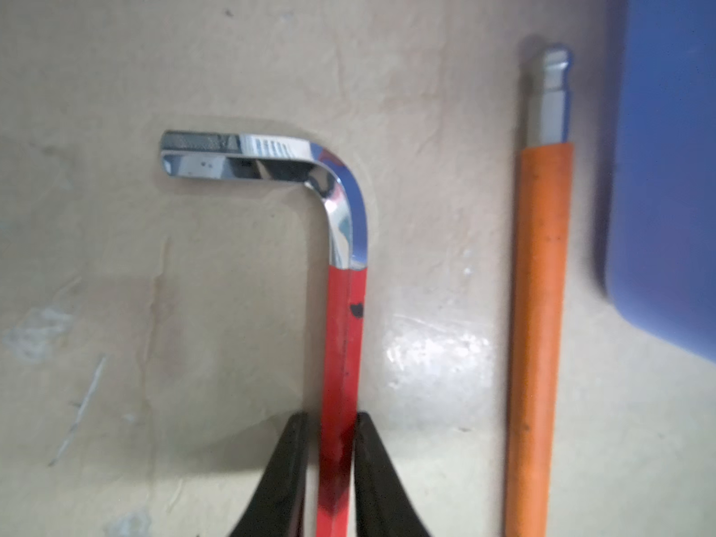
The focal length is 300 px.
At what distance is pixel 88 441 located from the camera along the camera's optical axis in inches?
3.26

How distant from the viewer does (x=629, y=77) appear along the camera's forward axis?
0.083m

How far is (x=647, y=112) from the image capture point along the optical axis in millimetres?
81

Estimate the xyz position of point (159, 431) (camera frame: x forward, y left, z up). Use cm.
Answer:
(8.5, 5.9, -4.5)

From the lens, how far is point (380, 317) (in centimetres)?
8.7

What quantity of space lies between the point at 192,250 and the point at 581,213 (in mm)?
108

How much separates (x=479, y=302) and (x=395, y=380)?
0.106 ft

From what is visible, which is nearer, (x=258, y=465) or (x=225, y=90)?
(x=225, y=90)

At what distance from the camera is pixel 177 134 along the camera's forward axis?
0.227ft

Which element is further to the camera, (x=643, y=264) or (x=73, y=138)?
(x=643, y=264)

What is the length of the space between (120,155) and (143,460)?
0.270 feet

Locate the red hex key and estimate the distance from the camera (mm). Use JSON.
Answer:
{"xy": [341, 334], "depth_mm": 82}

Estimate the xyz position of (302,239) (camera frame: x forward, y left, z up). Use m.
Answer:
(0.079, 0.015, 0.007)

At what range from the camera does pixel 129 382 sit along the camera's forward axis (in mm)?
81

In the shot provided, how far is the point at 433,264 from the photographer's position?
0.086m

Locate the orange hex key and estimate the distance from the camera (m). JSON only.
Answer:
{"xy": [537, 301], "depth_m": 0.089}

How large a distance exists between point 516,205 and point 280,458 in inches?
3.45

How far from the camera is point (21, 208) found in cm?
6.7
